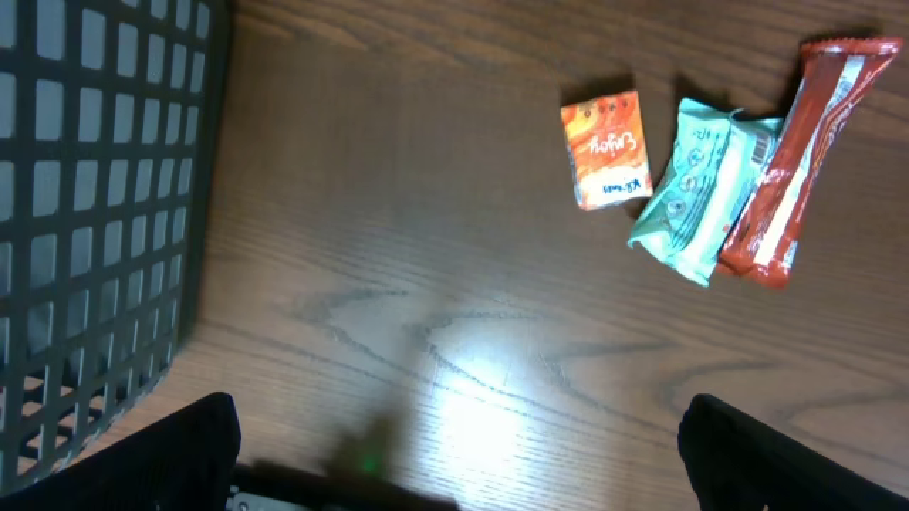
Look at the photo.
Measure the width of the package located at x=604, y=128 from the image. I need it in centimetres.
5.0 centimetres.
